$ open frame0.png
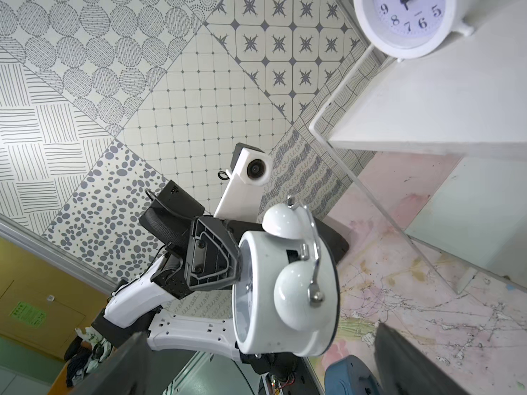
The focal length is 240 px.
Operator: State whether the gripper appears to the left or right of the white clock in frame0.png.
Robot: left
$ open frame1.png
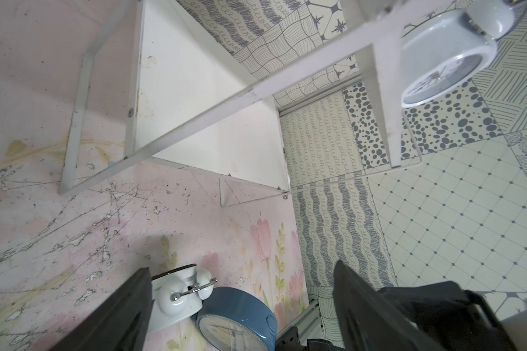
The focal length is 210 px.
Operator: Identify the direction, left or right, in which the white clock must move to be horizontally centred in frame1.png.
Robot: left
